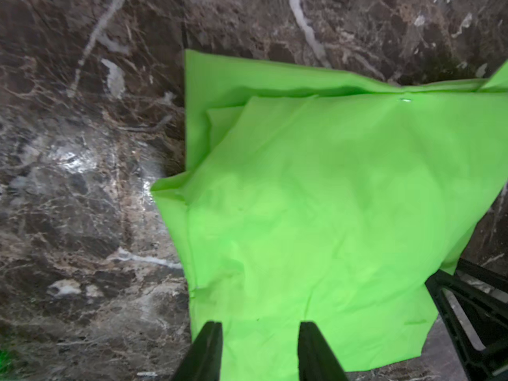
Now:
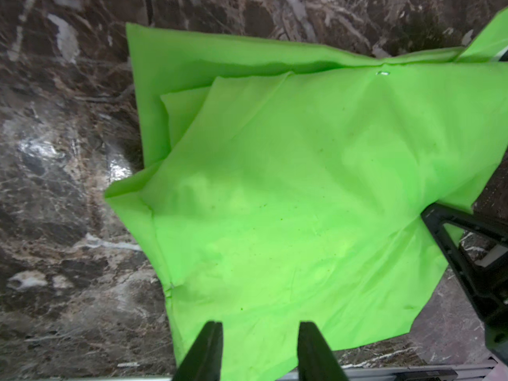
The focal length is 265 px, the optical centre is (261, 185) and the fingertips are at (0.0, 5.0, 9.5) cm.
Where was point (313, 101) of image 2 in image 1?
[336, 121]
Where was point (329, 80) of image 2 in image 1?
[353, 104]
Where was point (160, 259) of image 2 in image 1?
[189, 257]
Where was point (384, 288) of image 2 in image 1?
[395, 310]
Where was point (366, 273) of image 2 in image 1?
[379, 294]
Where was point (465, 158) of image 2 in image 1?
[484, 183]
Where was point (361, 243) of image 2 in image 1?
[375, 262]
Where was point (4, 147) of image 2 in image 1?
[56, 169]
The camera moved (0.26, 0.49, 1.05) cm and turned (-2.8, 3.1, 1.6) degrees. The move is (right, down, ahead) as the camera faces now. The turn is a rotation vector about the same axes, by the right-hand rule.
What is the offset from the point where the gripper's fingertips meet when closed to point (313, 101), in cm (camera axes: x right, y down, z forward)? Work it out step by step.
Same point in image 1: (336, 121)
Lens distortion: small, but non-square pixels can throw off triangulation
Depth by eye ~ 13.9 cm
Right of the camera ~ 2.7 cm
Down from the camera ~ -4.1 cm
Offset = (right, down, depth) - fingertips = (2.7, -4.1, 13.9) - (0.0, 5.0, 9.5) = (2.7, -9.1, 4.4) cm
Between the fingers? no
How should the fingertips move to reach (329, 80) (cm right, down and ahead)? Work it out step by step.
Same point in image 1: (353, 104)
Lens distortion: small, but non-square pixels can throw off triangulation
Depth by eye ~ 13.8 cm
Right of the camera ~ 3.6 cm
Down from the camera ~ -5.1 cm
Offset = (right, down, depth) - fingertips = (3.6, -5.1, 13.8) - (0.0, 5.0, 9.5) = (3.6, -10.1, 4.3) cm
Between the fingers? no
